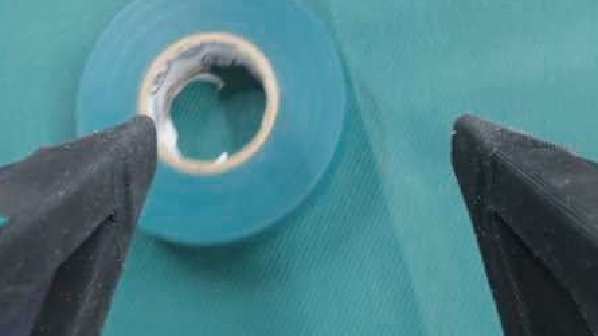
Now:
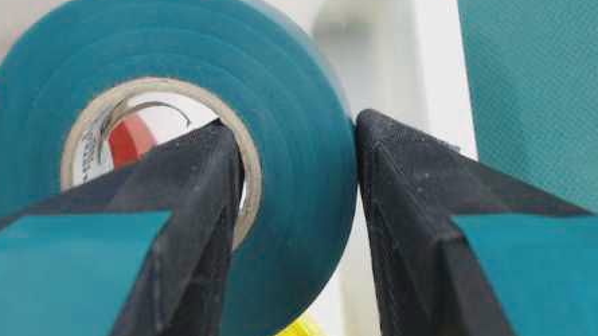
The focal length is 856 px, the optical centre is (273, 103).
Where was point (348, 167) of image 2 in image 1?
moved
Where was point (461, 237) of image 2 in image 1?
on the gripper
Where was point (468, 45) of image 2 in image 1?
out of view
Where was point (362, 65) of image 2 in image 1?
out of view
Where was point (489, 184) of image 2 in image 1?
on the gripper
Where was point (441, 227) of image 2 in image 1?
on the gripper
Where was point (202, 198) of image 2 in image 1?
on the gripper
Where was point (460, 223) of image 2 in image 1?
on the gripper
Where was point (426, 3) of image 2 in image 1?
out of view
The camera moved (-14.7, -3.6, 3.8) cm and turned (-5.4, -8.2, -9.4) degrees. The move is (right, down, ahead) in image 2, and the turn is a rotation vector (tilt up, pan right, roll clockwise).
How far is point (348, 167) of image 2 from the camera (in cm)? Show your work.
In image 1: it moved, so can't triangulate
Depth ≈ 14.5 cm
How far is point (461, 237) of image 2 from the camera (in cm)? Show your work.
In image 1: it moves with the camera, so can't triangulate
Depth ≈ 9.9 cm
